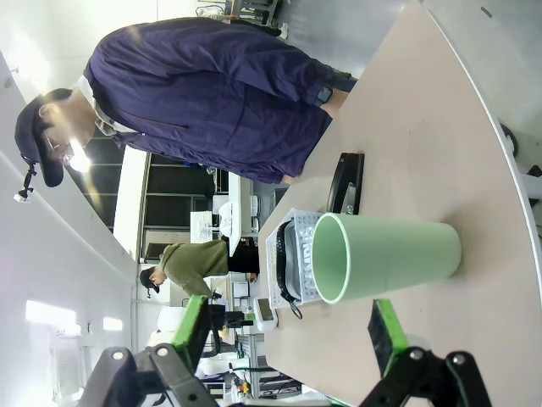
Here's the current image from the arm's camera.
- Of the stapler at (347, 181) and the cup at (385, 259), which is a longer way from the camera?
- the stapler
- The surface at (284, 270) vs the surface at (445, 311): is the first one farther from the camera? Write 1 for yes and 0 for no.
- 1
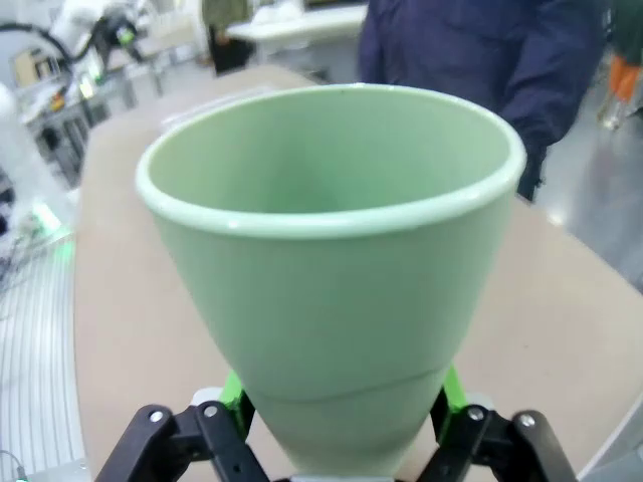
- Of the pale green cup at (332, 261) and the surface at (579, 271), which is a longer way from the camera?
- the surface at (579, 271)
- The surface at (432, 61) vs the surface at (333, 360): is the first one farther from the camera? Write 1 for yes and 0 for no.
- 1
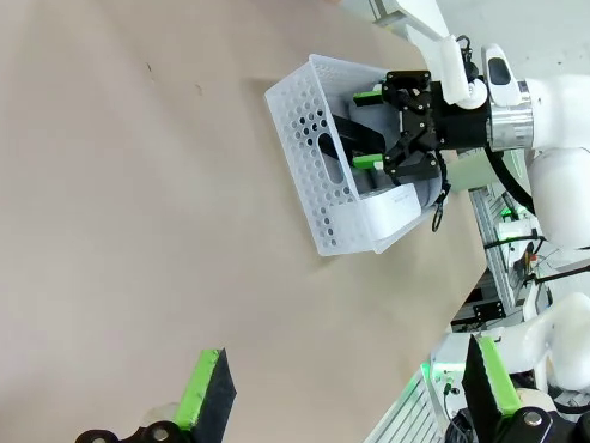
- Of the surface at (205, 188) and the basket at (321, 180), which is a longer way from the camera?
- the basket at (321, 180)
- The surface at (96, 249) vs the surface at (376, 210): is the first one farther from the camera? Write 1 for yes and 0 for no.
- 0
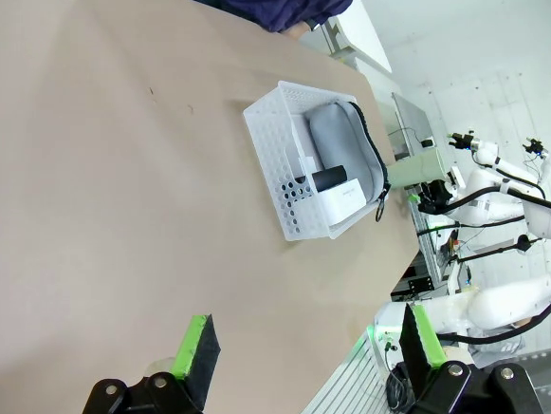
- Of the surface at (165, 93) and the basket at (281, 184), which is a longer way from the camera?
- the basket at (281, 184)
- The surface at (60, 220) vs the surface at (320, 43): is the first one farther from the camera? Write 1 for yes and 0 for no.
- 0
